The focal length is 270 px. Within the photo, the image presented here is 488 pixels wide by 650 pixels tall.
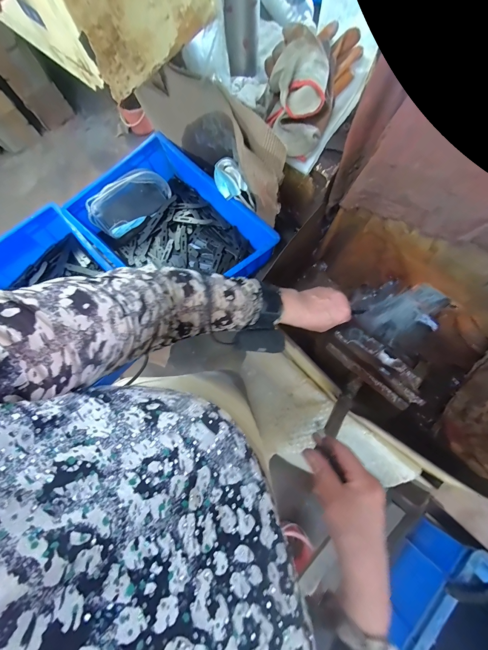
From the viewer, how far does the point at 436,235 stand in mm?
364

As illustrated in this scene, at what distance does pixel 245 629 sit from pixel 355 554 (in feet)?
0.524

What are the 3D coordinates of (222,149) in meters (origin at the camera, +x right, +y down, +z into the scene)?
(-0.044, -0.359, 0.544)

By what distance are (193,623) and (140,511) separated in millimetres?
63

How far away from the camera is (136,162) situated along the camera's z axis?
654 mm

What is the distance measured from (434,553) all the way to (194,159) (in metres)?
0.939

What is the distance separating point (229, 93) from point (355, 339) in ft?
1.439

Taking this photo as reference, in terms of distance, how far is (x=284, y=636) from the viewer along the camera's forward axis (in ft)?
0.536

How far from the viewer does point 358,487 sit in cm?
27.9

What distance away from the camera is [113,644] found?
11.4 centimetres

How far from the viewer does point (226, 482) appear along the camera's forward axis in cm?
18.2

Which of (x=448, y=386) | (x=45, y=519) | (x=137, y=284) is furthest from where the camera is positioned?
(x=448, y=386)

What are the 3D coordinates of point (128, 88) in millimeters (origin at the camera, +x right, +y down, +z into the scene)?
(-142, -290, 327)

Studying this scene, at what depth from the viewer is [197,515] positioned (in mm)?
163

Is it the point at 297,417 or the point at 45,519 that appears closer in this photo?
the point at 45,519

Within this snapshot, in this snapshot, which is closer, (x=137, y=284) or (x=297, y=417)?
(x=137, y=284)

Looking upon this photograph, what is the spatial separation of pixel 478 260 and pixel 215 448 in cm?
40.9

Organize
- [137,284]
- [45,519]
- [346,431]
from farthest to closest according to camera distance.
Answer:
[346,431] → [137,284] → [45,519]

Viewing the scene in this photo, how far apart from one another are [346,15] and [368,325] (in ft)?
1.797

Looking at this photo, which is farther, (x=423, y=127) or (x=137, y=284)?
(x=423, y=127)

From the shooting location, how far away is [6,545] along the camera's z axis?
0.354ft

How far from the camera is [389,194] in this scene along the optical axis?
37.7 centimetres

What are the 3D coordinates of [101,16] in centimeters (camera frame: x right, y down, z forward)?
(-14.2, -30.8, 26.6)
